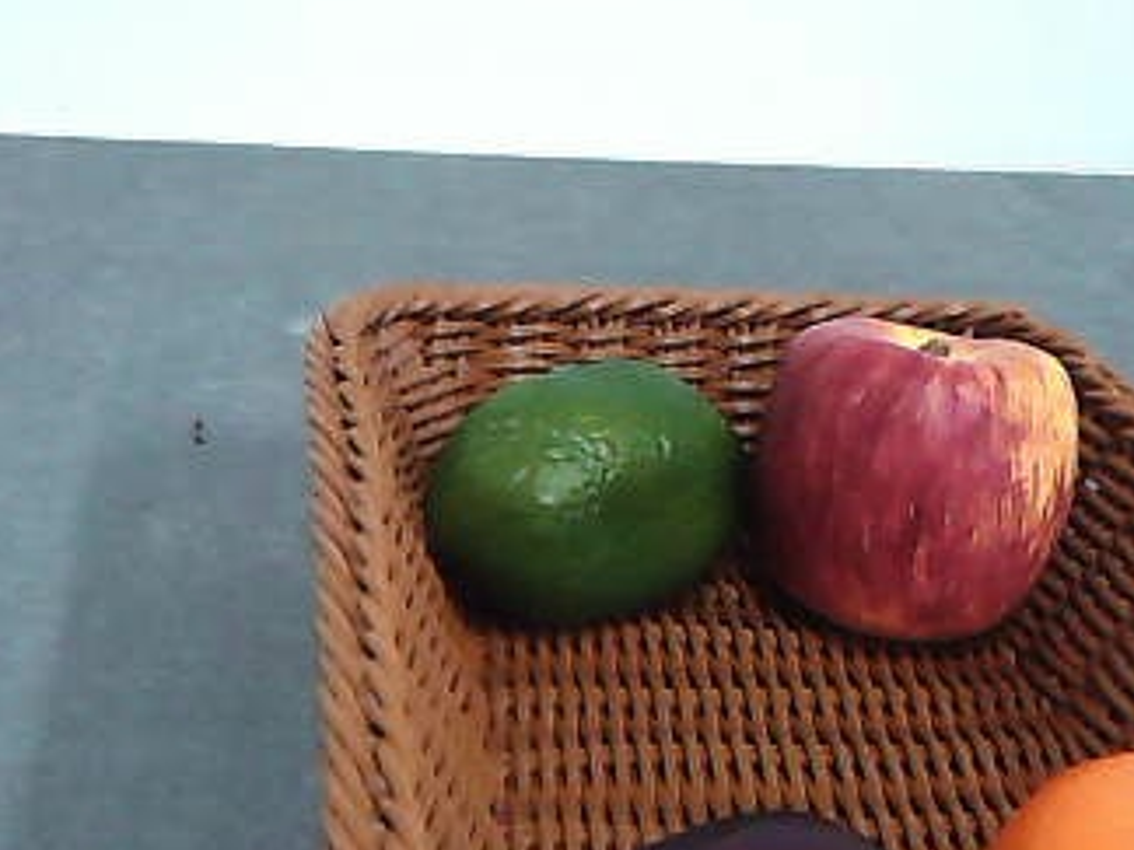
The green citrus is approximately 7.2 cm in width.
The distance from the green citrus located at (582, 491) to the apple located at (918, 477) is 7.1 cm.
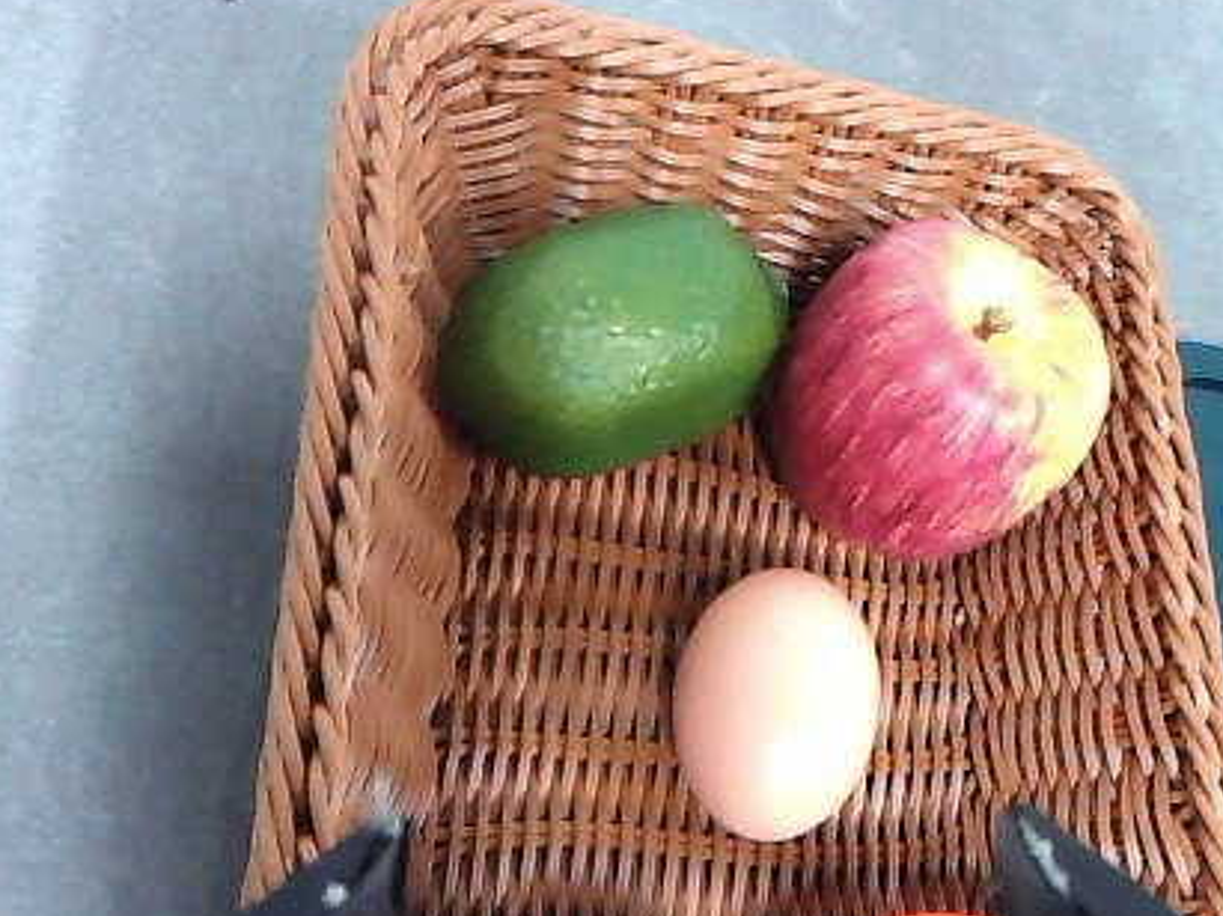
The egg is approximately 4.3 cm in width.
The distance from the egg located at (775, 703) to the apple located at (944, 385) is 7.4 cm.
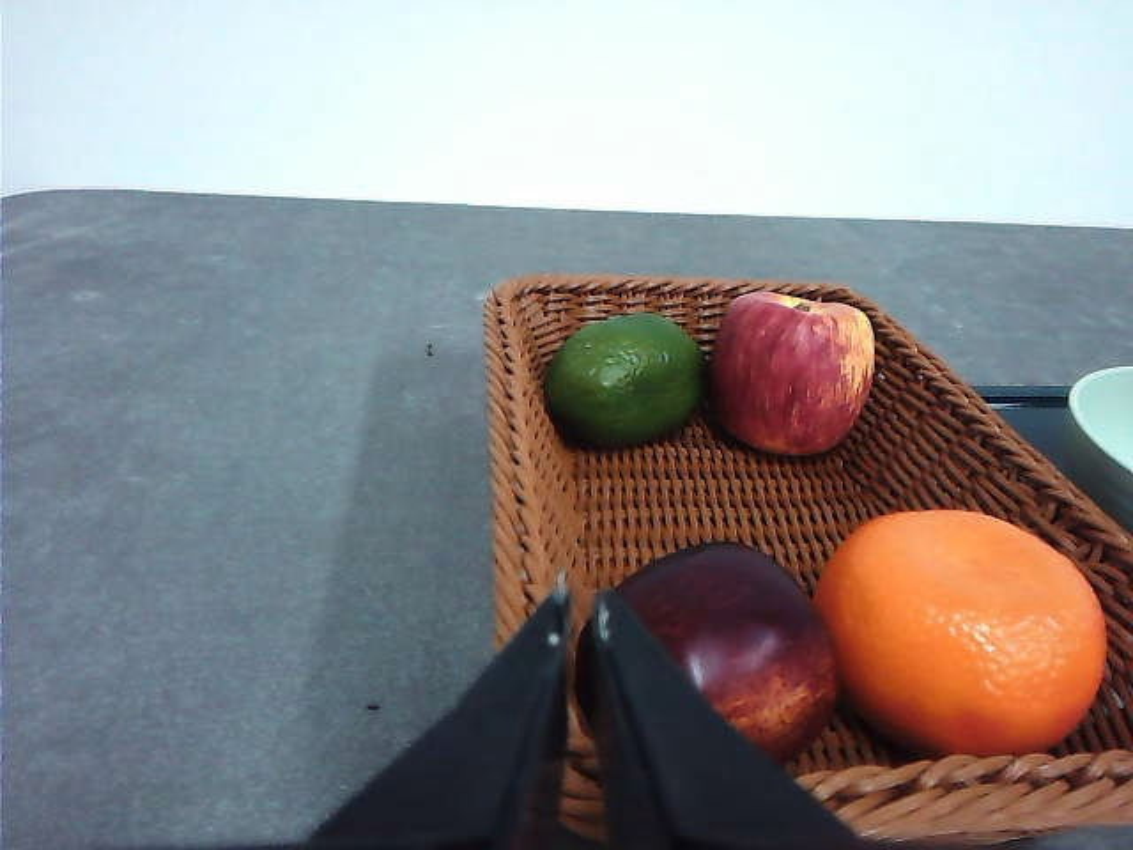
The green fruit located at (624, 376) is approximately 7.3 cm in width.
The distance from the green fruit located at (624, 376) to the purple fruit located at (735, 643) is 16.1 cm.
